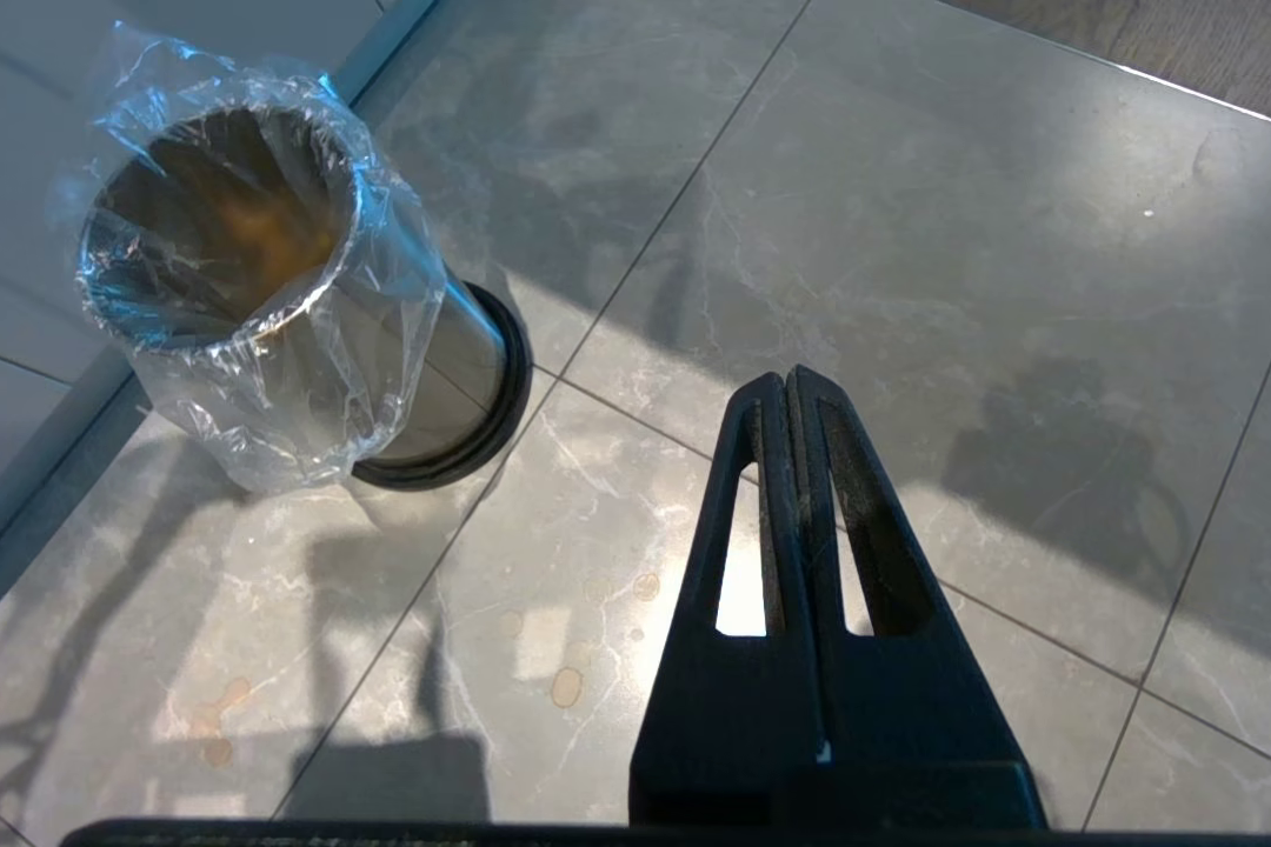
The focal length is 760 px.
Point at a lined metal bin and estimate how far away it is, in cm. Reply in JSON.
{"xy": [286, 294], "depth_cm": 49.3}
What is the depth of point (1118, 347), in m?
0.719
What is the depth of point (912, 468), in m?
0.703
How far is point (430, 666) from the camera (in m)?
0.690
